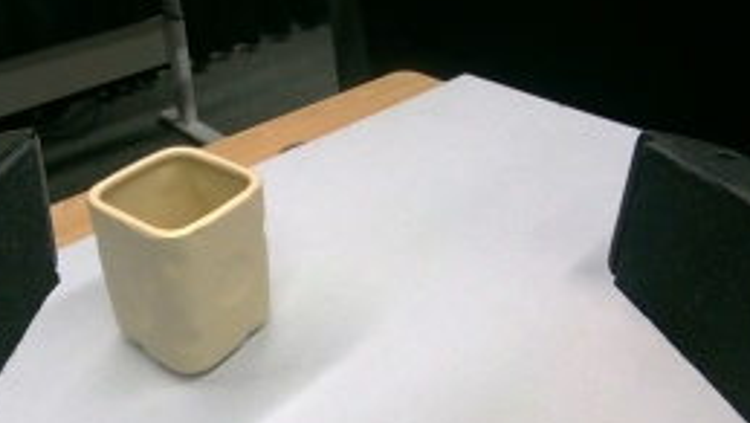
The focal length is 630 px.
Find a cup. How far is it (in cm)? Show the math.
Position in the image: (175, 207)
Opposite edges: (165, 149), (212, 367)
Apparent size = √((212 - 165)² + (367 - 149)²) = 223 px
True size ≈ 13.6 cm
Distance = focal length · true size / apparent size = 630 · 13.6 / 223 = 38.4 cm
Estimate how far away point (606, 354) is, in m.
0.377
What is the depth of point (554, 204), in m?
0.515
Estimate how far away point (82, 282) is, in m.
0.460
